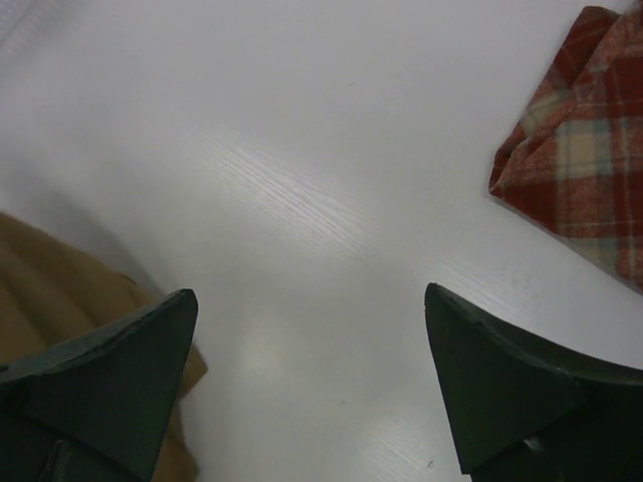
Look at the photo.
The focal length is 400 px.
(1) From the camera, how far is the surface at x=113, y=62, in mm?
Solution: 471mm
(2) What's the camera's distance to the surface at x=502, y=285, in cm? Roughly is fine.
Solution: 35cm
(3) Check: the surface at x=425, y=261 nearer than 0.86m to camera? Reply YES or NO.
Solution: YES
